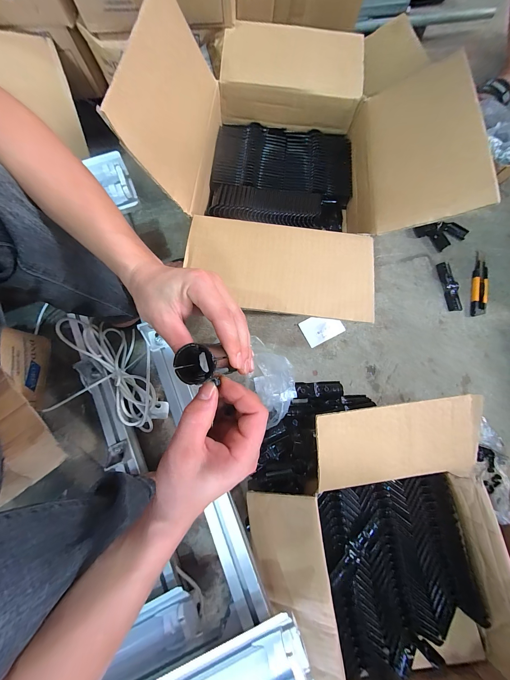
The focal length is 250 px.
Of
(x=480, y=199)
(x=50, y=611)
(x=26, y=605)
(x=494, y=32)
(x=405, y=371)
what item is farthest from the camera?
(x=494, y=32)

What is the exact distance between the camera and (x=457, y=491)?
46.2 centimetres

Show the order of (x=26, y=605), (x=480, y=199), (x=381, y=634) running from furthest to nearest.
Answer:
(x=381, y=634)
(x=480, y=199)
(x=26, y=605)

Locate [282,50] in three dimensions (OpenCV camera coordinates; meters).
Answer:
(0.054, -0.571, 0.493)

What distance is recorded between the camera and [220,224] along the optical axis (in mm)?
357

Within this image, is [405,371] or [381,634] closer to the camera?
[381,634]

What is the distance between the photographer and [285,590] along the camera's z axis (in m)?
0.397

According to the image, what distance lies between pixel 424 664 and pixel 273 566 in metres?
0.314

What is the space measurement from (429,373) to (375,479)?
1.029 ft

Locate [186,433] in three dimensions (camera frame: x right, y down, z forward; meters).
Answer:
(-0.052, 0.071, 0.189)

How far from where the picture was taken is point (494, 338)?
24.24 inches

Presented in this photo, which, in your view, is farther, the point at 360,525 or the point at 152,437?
the point at 152,437

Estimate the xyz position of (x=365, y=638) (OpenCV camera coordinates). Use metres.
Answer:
(0.179, 0.484, 0.406)

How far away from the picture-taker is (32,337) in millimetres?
535

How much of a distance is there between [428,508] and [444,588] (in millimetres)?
123

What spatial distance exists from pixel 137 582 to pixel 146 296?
0.783 ft

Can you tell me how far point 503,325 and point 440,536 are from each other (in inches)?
20.21

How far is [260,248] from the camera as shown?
34.9 cm

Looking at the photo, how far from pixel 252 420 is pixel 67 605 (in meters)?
0.220

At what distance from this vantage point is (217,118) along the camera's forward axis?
0.516m

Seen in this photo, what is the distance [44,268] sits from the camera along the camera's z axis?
0.269 m

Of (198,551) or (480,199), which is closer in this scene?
(480,199)

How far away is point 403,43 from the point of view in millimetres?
622
